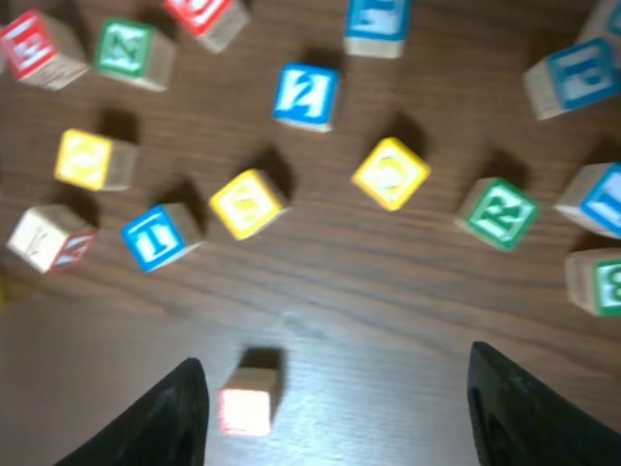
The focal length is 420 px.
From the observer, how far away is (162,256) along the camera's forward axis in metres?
0.251

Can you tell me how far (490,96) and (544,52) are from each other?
3.8cm

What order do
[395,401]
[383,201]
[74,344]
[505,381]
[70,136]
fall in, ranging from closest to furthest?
[505,381] → [383,201] → [70,136] → [395,401] → [74,344]

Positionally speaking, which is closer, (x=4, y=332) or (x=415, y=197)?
(x=415, y=197)

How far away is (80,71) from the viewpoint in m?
0.275

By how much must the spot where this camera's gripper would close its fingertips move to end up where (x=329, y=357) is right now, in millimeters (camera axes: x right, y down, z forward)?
(9, 47, 180)

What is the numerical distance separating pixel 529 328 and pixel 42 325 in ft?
1.082

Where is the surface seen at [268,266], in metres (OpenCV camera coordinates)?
(-0.027, 0.021, 0.274)

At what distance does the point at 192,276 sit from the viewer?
28.2 cm

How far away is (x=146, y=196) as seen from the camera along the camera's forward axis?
28.1 centimetres

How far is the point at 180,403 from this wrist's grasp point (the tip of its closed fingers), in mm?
31

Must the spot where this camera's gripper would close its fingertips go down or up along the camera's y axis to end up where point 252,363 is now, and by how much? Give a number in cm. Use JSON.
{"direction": "down", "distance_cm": 5.3}

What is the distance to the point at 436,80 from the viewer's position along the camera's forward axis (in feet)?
0.810

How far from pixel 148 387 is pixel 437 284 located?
0.690 feet

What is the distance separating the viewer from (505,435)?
7.8cm

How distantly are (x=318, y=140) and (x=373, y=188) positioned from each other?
54 millimetres

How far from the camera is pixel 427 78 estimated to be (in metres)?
0.247

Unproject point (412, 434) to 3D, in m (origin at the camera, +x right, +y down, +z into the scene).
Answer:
(0.067, 0.132, 0.273)

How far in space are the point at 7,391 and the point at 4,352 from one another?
0.030m

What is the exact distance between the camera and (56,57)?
0.818 ft

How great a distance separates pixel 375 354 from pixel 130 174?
0.650 ft

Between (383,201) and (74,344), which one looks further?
(74,344)

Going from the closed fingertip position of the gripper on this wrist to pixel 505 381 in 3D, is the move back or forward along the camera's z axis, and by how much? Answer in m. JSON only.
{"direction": "back", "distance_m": 0.021}

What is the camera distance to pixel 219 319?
11.13 inches

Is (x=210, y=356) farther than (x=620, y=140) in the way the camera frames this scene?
Yes

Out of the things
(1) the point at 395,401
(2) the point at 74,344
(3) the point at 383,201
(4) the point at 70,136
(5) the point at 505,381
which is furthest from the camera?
(2) the point at 74,344

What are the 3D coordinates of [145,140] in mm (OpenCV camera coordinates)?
(-107, -60, 277)
